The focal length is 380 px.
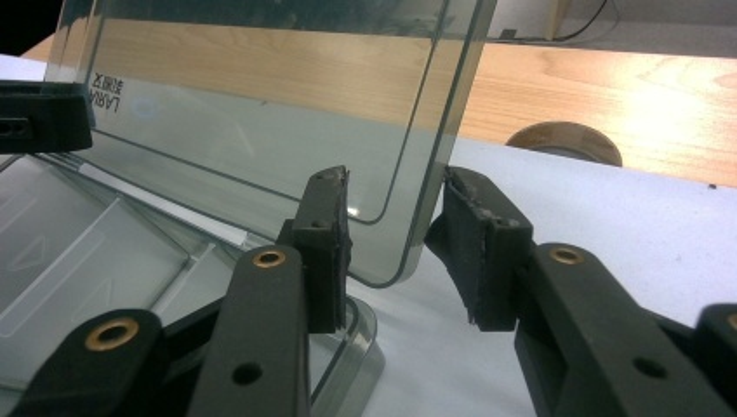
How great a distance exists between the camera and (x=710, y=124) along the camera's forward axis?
0.165 m

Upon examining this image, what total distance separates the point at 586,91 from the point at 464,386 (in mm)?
164

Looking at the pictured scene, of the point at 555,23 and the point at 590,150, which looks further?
the point at 555,23

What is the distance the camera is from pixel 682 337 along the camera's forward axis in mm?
60

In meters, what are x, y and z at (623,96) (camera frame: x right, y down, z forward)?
(0.126, -0.055, 0.185)

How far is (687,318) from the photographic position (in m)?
0.105

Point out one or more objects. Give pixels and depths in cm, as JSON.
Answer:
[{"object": "round brown disc", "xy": [564, 141], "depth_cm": 18.1}]

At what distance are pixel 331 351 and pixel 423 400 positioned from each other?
32 mm

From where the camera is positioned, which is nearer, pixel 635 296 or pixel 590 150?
pixel 635 296

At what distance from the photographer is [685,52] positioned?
3.582 feet

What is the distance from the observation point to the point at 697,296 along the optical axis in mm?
108

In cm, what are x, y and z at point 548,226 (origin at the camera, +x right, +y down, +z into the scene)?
(6.3, 0.6, 13.1)

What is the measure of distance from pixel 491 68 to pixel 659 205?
0.417 feet

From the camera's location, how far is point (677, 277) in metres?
0.112

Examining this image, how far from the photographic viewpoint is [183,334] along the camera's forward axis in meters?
0.063

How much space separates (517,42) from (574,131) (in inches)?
52.50

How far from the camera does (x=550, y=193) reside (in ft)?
0.456

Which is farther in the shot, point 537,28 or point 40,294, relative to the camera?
point 537,28
